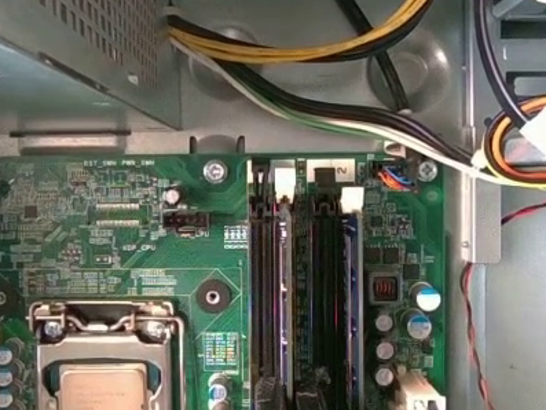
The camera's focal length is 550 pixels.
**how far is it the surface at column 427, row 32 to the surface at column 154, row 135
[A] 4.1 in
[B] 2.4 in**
[A]

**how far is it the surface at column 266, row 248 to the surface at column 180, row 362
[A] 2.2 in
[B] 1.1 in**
[A]

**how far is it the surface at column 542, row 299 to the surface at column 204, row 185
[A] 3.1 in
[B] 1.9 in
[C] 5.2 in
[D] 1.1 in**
[C]

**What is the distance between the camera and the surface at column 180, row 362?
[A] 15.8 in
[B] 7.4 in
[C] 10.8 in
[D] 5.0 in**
[B]

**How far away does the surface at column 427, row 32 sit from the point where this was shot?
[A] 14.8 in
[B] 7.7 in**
[B]

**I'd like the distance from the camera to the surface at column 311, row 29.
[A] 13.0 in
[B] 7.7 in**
[B]

